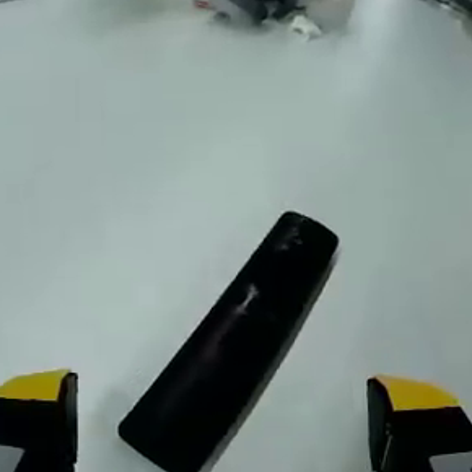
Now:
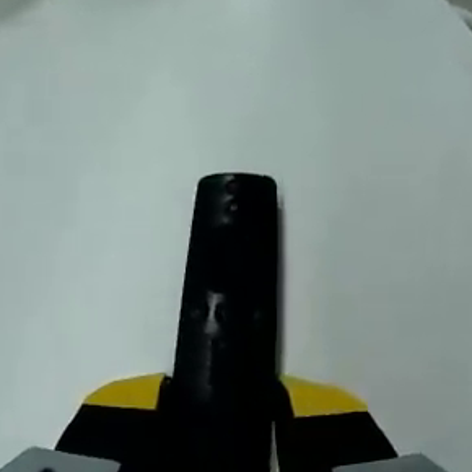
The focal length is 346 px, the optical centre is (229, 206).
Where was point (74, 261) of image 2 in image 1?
[153, 241]
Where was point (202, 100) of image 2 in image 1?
[294, 155]
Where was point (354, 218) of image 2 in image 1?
[387, 287]
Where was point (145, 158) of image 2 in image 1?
[237, 185]
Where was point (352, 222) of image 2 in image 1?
[385, 289]
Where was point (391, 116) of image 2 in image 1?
[440, 218]
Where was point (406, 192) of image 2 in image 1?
[433, 282]
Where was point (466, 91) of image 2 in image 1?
out of view
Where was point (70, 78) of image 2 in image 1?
[187, 96]
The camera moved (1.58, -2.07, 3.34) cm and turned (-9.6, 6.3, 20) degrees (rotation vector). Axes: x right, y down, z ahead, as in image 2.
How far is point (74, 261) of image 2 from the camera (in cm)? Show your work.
Same point in image 1: (153, 241)
Lens distortion: too large to triangulate
Estimated depth ≈ 15.4 cm
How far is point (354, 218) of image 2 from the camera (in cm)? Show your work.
Same point in image 1: (387, 287)
Lens distortion: too large to triangulate
Estimated depth ≈ 16.4 cm
